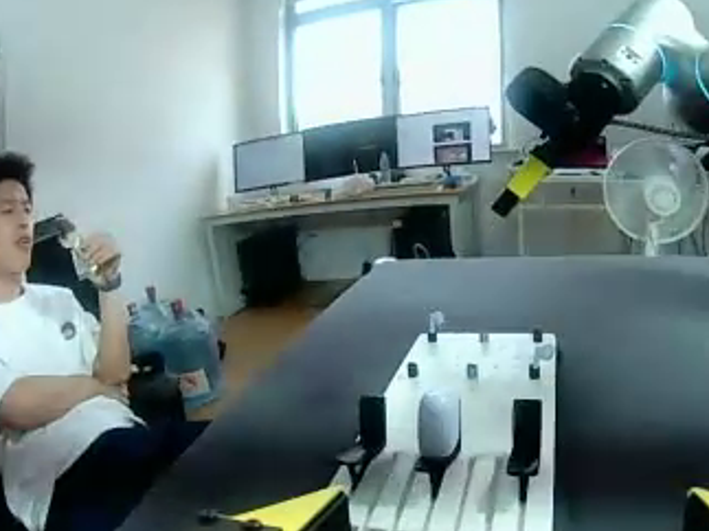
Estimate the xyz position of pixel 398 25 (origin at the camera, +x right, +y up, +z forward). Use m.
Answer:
(0.179, 1.685, 2.952)

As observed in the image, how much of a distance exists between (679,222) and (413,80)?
7.548 ft

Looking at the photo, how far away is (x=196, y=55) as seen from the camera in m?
2.826

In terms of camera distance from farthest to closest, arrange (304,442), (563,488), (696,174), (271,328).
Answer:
1. (271,328)
2. (696,174)
3. (304,442)
4. (563,488)

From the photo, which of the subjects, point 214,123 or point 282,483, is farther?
point 214,123

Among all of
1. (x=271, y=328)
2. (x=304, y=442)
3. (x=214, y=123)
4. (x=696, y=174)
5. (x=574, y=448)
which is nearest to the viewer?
(x=574, y=448)

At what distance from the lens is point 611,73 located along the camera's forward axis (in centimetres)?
42.6

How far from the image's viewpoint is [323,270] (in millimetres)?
3476

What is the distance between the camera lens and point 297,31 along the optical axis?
3229mm

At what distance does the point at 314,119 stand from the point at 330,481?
3.259m

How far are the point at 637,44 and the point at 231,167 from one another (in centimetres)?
310.7

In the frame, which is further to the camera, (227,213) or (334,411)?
(227,213)

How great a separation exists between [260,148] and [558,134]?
9.297 ft

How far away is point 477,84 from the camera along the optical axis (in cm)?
283.8

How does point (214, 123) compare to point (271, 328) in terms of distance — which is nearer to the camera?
point (271, 328)

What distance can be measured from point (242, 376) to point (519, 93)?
206.0 cm

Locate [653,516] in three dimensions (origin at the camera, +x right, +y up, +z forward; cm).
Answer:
(17.4, -15.6, 20.8)

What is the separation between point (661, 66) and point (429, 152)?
2287 mm

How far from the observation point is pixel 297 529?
0.271 feet

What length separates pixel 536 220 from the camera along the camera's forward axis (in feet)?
8.070

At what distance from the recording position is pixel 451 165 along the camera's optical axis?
264.6 centimetres

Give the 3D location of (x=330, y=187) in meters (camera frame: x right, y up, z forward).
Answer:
(-0.162, 0.468, 2.797)

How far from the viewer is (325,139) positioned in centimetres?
287.9
